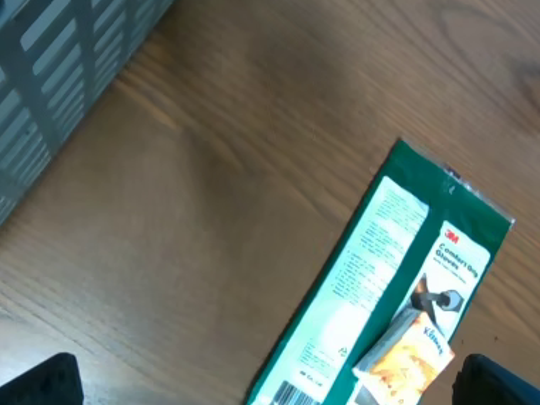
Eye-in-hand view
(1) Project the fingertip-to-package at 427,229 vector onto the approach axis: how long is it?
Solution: ~297 mm
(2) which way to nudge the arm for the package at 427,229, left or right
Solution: Right
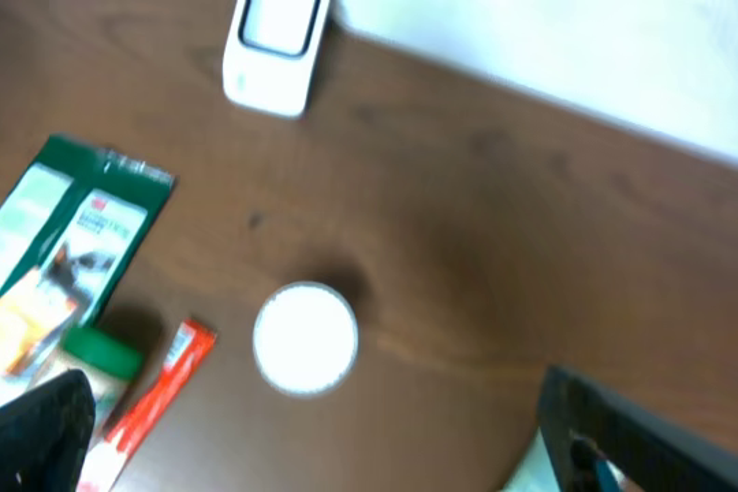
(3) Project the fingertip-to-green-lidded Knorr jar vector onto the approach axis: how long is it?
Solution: ~202 mm
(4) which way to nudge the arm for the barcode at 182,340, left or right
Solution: Left
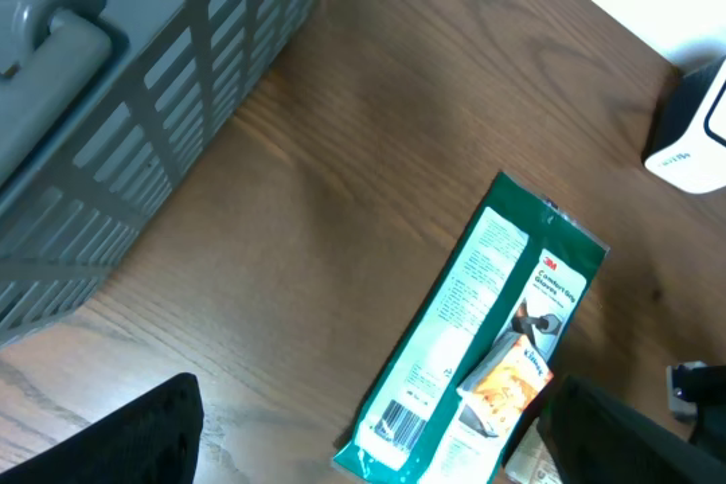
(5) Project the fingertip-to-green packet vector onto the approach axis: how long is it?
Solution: ~297 mm
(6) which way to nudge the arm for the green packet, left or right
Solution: Right
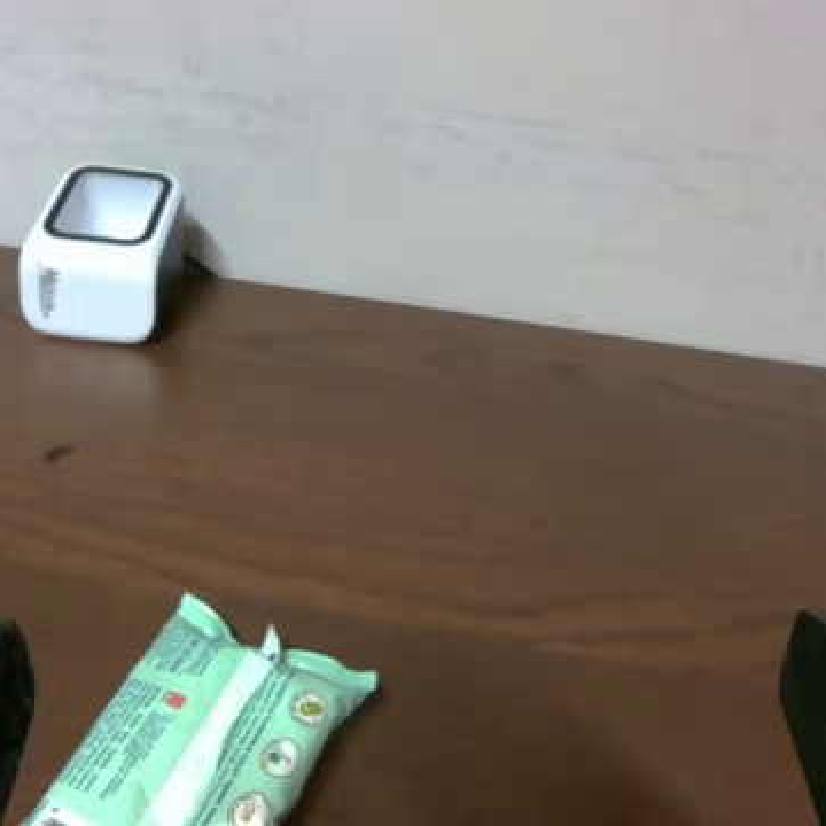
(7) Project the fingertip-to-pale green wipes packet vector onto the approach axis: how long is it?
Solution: ~104 mm
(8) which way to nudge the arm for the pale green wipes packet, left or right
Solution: Left
